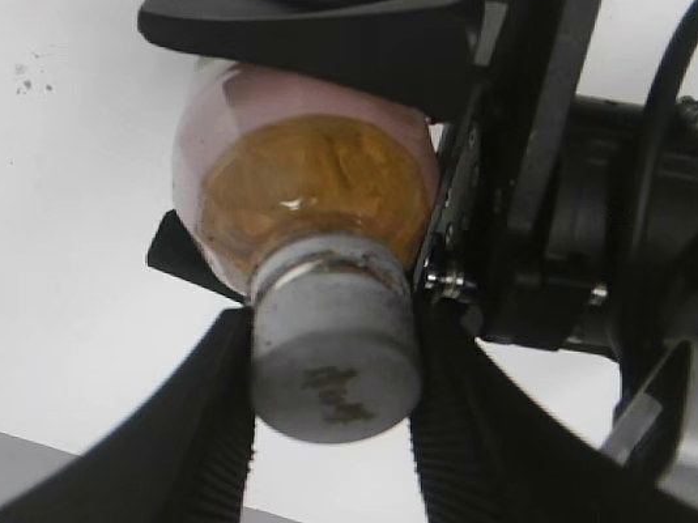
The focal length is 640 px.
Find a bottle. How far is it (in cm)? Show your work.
Location: (306, 178)
Edge pixels: (283, 432), (313, 79)
Size in the image = sqrt((313 - 283)**2 + (432 - 79)**2) = 354 px
Physical size ~ 6.9 cm
Distance from the camera = focal length * physical size / size in the image = 640 * 6.9 / 354 = 12.5 cm
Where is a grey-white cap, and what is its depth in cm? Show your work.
Location: (335, 345)
Edge pixels: (334, 234), (337, 442)
Size in the image = sqrt((337 - 334)**2 + (442 - 234)**2) = 208 px
Physical size ~ 3.6 cm
Distance from the camera = focal length * physical size / size in the image = 640 * 3.6 / 208 = 11.1 cm
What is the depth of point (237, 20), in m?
0.123
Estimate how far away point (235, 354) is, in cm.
10.0
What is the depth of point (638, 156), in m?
0.123
